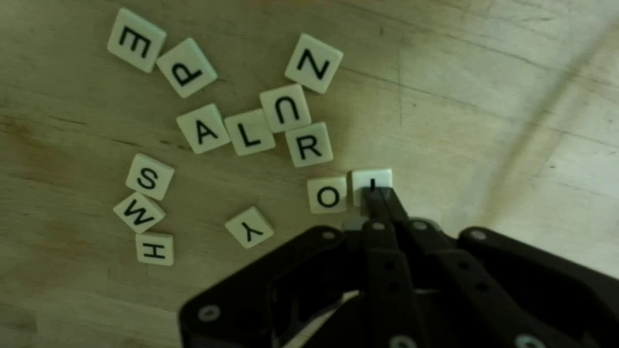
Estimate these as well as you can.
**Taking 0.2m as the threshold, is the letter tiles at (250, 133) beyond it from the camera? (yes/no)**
No

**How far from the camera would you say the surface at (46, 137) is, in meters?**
0.167m

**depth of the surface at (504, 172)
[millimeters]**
168mm

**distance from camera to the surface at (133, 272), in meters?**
0.202m

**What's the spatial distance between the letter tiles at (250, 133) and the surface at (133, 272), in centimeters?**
11.3cm

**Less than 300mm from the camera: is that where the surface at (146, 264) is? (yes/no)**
Yes

